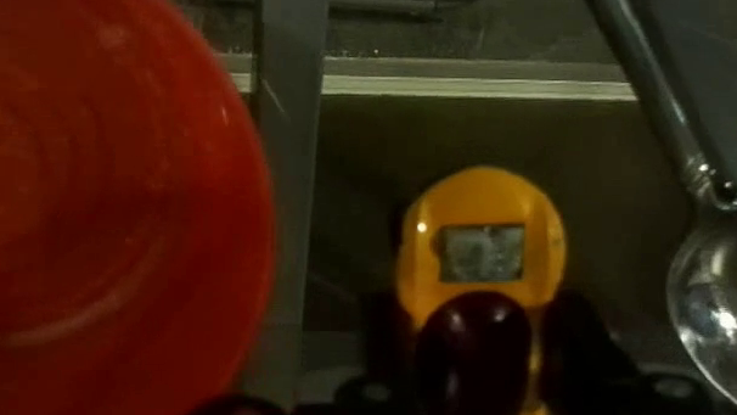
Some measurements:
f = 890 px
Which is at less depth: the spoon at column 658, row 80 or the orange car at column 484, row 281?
orange car
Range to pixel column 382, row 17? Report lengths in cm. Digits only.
96.2
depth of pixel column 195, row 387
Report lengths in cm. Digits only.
19.3
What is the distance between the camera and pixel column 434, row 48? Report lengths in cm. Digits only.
98.8
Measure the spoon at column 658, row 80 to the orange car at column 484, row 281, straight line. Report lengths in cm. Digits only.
7.7
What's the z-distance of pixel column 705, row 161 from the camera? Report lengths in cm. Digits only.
21.4
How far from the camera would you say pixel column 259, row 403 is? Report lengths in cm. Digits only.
12.0
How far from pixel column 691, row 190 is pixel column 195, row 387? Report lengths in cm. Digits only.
12.5
